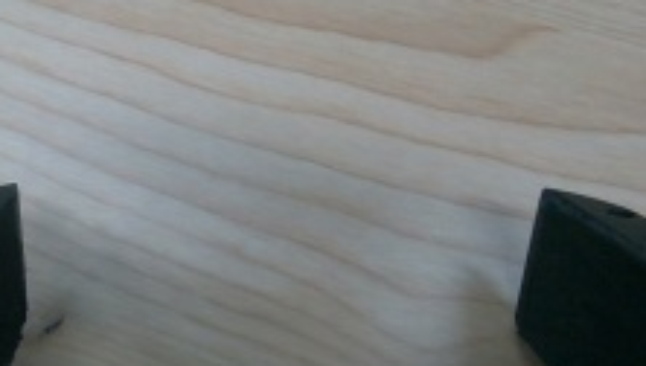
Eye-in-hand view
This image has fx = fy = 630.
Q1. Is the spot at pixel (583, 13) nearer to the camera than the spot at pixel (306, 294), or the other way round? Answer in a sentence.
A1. The spot at pixel (306, 294) is closer.

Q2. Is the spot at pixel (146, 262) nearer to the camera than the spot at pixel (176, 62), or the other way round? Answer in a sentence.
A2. The spot at pixel (146, 262) is closer.

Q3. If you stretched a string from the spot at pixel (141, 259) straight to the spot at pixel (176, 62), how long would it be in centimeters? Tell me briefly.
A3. approx 4.3 centimeters

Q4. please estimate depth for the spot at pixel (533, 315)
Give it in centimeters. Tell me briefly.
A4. 10.6 centimeters from the camera.

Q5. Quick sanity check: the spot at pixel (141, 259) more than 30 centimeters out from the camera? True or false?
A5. false

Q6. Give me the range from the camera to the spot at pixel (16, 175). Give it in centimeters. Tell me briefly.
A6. Close to 11.0 centimeters.

